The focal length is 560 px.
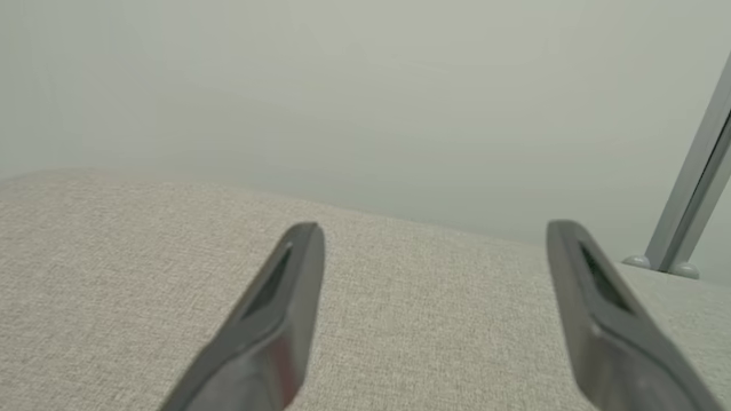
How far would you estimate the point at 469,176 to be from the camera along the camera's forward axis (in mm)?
695

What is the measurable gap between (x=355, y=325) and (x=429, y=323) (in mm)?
44

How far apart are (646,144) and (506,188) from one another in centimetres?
17.8

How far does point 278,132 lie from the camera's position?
70.8cm

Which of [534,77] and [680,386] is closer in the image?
[680,386]

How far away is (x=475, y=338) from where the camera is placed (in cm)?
32.3

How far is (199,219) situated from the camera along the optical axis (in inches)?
16.54

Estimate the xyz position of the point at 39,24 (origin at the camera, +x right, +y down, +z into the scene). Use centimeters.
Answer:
(-37.9, -21.2, 69.3)

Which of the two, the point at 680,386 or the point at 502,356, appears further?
the point at 502,356

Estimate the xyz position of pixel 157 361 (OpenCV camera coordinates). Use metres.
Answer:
(-0.097, 0.073, 0.288)

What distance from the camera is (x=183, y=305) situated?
327mm

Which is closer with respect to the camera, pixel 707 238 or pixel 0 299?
pixel 0 299

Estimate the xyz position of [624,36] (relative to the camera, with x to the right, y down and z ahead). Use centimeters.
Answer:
(28.9, -18.9, 58.8)

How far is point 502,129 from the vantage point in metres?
0.660

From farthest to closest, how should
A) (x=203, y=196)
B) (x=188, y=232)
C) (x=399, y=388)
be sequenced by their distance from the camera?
(x=203, y=196)
(x=188, y=232)
(x=399, y=388)

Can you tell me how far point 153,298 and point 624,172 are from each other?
54.9 centimetres

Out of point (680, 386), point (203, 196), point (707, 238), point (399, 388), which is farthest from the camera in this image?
point (707, 238)

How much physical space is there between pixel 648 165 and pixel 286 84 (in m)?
0.448

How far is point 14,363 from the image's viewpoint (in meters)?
0.280

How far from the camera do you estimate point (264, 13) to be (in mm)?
643

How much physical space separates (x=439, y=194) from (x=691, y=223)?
326 mm

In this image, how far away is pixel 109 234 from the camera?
387 millimetres
